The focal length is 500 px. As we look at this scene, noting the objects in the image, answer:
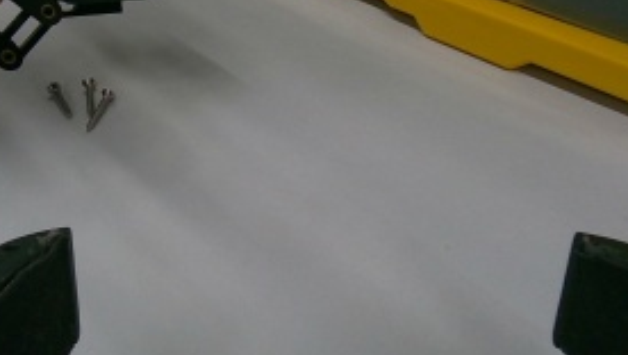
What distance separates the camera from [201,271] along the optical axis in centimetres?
17.7

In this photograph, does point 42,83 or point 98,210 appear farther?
point 42,83

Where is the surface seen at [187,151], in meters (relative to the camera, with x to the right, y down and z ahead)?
(-0.057, -0.012, 0.219)

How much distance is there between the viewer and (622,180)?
20.8 centimetres

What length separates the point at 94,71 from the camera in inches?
10.25

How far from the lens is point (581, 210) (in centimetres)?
19.7

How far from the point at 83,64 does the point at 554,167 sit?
0.780ft

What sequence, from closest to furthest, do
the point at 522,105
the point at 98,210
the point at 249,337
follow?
the point at 249,337 < the point at 98,210 < the point at 522,105

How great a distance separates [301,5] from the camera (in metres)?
0.301

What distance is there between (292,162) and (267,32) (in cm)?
10.2

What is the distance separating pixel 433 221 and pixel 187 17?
0.194 m

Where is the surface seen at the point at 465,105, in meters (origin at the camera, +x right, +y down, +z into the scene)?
(0.069, -0.033, 0.239)

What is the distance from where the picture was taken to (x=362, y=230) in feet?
0.624

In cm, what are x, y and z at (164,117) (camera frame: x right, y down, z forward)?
(-7.2, -2.9, 23.5)

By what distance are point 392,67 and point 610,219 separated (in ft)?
0.394

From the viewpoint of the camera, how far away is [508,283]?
17.6 centimetres

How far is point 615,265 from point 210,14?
0.264 meters

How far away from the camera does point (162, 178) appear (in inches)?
8.20

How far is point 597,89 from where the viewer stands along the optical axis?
247 millimetres

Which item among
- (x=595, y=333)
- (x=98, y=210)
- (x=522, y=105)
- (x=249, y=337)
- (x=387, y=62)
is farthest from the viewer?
(x=387, y=62)

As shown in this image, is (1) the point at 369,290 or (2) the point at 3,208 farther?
(2) the point at 3,208

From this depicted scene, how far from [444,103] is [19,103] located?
0.694ft

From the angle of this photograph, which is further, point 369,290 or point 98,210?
point 98,210
